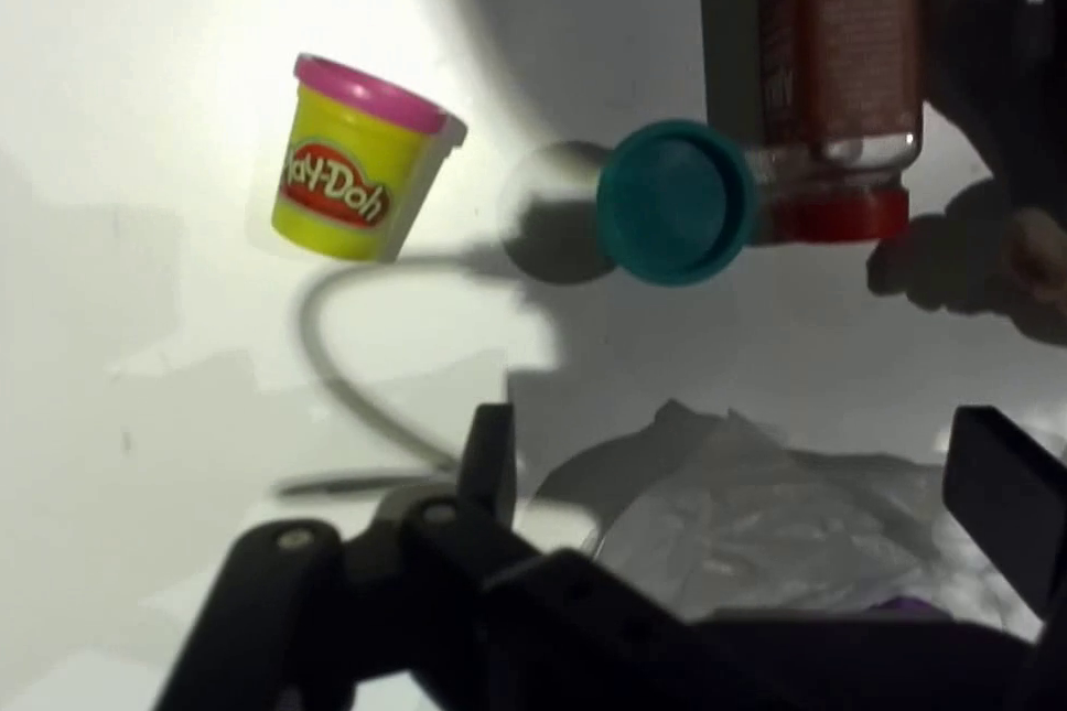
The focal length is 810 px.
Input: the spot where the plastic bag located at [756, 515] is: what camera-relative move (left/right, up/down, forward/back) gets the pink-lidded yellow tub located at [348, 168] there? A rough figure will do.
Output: Right by 138 millimeters, down by 120 millimeters, forward by 48 millimeters
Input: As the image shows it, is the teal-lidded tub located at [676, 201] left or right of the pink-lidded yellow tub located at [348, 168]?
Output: Right
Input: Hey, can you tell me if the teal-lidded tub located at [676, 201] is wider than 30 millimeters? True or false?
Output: True
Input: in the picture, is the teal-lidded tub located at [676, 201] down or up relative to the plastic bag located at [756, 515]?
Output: Up
